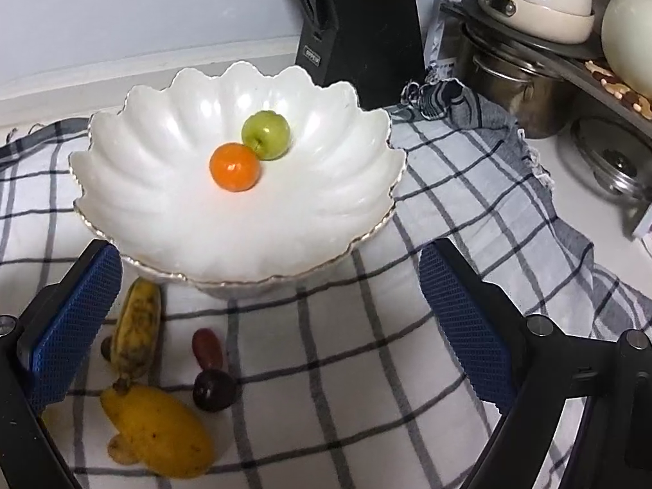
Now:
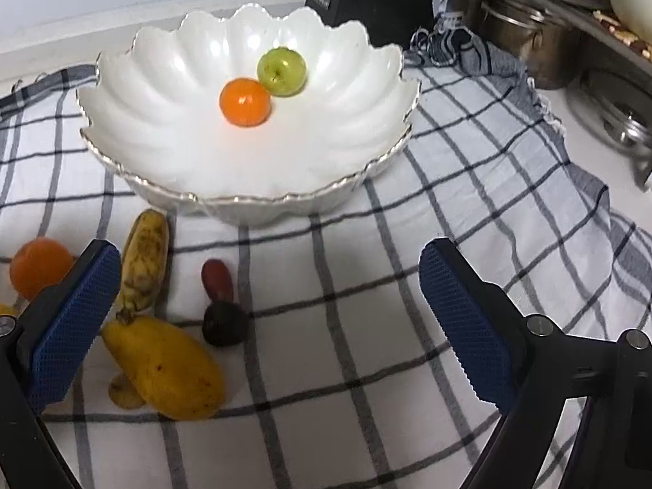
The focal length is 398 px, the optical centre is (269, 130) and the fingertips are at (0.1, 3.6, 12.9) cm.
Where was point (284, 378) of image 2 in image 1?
[269, 440]
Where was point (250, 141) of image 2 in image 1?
[240, 207]
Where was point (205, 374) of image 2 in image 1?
[196, 441]
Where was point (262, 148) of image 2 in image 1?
[251, 214]
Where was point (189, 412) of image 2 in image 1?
[181, 473]
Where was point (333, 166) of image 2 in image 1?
[319, 237]
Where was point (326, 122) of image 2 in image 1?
[314, 187]
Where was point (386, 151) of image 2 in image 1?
[371, 228]
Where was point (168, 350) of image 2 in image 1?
[162, 418]
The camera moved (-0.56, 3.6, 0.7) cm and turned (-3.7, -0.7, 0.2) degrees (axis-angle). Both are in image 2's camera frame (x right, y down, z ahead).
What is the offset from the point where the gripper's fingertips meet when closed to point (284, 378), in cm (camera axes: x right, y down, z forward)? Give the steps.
In image 1: (269, 440)
Lens distortion: too large to triangulate
Depth by eye ~ 19.4 cm
Right of the camera ~ 0.9 cm
Down from the camera ~ 14.1 cm
Offset = (right, down, depth) - fingertips = (0.9, 14.1, 19.4) - (0.1, 3.6, 12.9) = (0.8, 10.5, 6.5) cm
Is that point where the fingertips would close? no
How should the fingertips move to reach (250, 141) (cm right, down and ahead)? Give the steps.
In image 1: (240, 207)
Lens distortion: small
Corrected for the turn = (240, 207) rotated by (3.7, 0.7, -0.2) degrees = (245, 181)
Shift in y = 181 - 141 = 40 px
Pixels from centre = 181 - 130 = 51 px
Depth = (focal length * move down - pixels from centre * move ahead) / shift = (398 * 3.6 - 51 * 0.7) / 40 = (1432.8 - 35.7) / 40 = 1397.1 / 40 = 34.9 cm
Right of the camera = (x - centre x) * depth / focal length = (250 - 269) * 34.9 / 398 = -1.7 cm
Down from the camera = (y - centre y) * depth / focal length = (141 - 130) * 34.9 / 398 = 1.0 cm
Offset = (right, down, depth) - fingertips = (-1.7, 1.0, 34.9) - (0.1, 3.6, 12.9) = (-1.8, -2.6, 22.0) cm
Is that point where the fingertips would close? no
